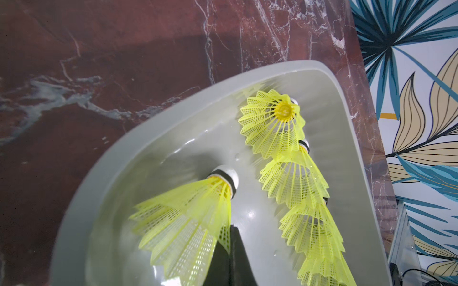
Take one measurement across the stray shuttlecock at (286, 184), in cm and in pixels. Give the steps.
Actual span ≈ 5.9 cm
Endpoints: (268, 194), (318, 168)
Span in the image = √((318 − 268)² + (194 − 168)²) = 56 px
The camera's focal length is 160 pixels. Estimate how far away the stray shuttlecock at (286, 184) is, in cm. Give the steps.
Depth = focal length × actual span / span in the image = 160 × 5.9 / 56 = 16.9 cm
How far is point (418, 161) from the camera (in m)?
0.463
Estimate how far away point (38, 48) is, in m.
0.096
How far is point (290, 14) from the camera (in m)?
0.248
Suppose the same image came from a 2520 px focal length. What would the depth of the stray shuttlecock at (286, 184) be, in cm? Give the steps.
Depth = focal length × actual span / span in the image = 2520 × 5.9 / 56 = 265.5 cm
